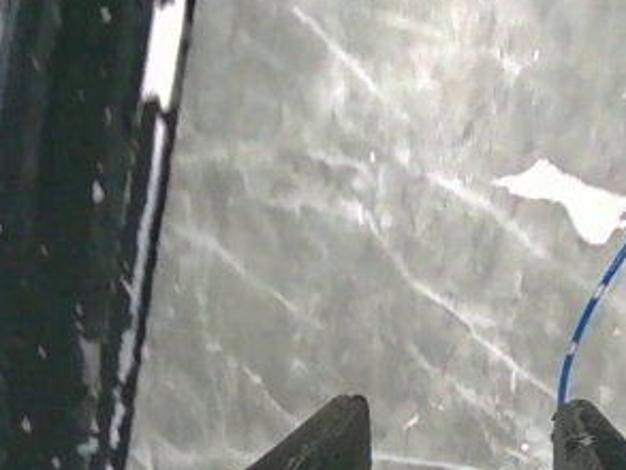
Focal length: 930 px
### Say whether the point at <560, 41> sits closer to the lens than the point at <276, 65> does.
Yes

### Say whether the point at <63, 364> sits closer to the lens than the point at <421, 261> does.
No

### From this vantage point, how far off is the point at <295, 214>?
About 27.6 cm

